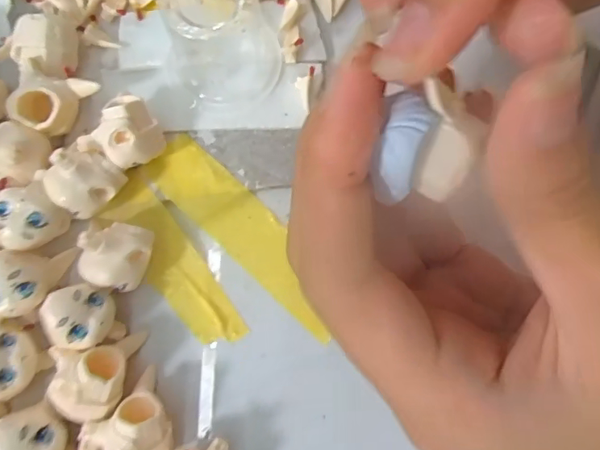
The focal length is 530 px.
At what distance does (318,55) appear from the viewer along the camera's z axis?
181 mm

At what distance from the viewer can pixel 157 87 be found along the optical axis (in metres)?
0.18

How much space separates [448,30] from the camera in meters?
0.09

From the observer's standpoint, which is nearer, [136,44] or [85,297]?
[85,297]

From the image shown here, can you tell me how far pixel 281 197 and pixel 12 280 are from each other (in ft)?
0.27

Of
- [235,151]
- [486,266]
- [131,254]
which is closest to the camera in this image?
[486,266]

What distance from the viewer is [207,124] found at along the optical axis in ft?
0.57

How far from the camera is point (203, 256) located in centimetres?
16.8

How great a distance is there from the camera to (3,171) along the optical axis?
0.16 meters

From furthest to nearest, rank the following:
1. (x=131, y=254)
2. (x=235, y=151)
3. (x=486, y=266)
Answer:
(x=235, y=151), (x=131, y=254), (x=486, y=266)

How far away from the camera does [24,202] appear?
0.15 metres

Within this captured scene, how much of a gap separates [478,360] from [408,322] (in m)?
0.02

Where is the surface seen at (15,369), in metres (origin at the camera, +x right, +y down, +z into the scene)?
(-0.079, 0.040, 0.147)

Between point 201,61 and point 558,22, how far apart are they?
0.385ft

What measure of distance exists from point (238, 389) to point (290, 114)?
0.09 metres

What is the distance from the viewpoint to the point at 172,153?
6.81 inches

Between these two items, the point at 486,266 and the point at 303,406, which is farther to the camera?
the point at 303,406

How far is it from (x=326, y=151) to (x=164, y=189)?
3.48 inches

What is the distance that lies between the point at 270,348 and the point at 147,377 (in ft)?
0.12

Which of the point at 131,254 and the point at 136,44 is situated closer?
the point at 131,254

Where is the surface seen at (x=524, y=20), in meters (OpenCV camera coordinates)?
(0.041, -0.037, 0.097)

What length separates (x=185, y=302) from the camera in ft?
0.55

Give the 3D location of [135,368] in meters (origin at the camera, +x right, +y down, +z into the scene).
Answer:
(-0.050, 0.044, 0.161)
